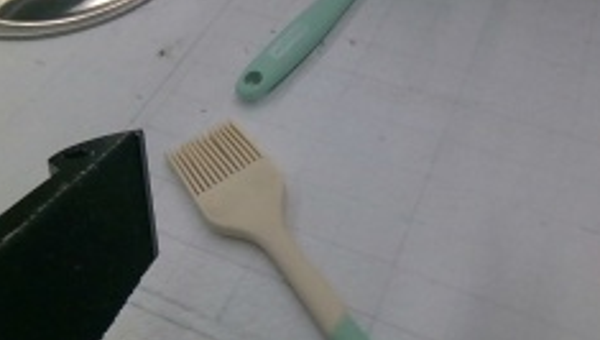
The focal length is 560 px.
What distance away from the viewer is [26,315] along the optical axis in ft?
0.229

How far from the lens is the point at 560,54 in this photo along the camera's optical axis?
0.784ft

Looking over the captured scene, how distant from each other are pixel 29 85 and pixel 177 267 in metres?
0.121

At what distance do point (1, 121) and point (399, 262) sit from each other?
0.587 feet

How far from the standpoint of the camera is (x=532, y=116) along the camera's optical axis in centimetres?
22.2

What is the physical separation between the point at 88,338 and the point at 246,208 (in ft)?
0.410

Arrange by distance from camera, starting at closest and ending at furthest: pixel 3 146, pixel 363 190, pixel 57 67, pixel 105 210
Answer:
pixel 105 210 → pixel 363 190 → pixel 3 146 → pixel 57 67

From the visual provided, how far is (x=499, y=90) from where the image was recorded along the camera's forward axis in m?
0.231

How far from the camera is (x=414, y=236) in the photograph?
199 mm

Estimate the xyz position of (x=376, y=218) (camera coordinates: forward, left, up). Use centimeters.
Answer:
(20.4, -2.9, -1.8)

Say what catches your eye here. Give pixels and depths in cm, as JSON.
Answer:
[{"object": "spatula", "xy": [333, 8], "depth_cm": 26.6}, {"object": "brush", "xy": [261, 210], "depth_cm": 20.6}]

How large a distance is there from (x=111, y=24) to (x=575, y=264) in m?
0.235

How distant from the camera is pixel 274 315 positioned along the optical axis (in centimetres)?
18.9

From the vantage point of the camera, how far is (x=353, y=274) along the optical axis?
0.635 feet

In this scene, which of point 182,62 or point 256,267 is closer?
point 256,267

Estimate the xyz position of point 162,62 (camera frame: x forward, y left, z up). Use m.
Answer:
(0.261, 0.063, 0.050)

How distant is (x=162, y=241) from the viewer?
20.9 centimetres

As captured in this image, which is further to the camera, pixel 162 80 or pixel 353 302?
pixel 162 80
